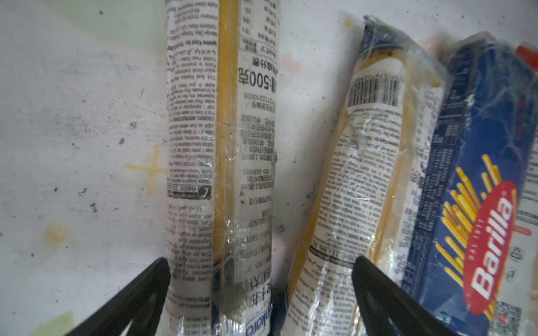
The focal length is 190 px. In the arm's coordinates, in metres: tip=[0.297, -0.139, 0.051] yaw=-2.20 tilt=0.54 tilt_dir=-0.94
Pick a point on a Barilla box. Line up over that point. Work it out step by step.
Barilla box: pixel (480, 217)
Where the gripper would land: (256, 258)
Error right in the image ~ 0.145 m
Error up in the image ~ 0.017 m
Image right, in the arm's axes = (cos(yaw), sin(yaw)) = (cos(-2.20), sin(-2.20)) = (-0.589, -0.808)
Image up, in the arm's axes = (-sin(yaw), cos(yaw)) = (0.808, -0.589)
Move = error right * image right + error up * image up = 0.145 * (-0.589, -0.808) + 0.017 * (0.808, -0.589) = (-0.072, -0.127) m
Goal = tip + move = (0.297, -0.139) + (-0.072, -0.127) = (0.225, -0.266) m
Distance to move = sqrt((-0.072)**2 + (-0.127)**2) = 0.146 m
Lined up to begin with (within 0.02 m)? 0.146 >= 0.02, so no
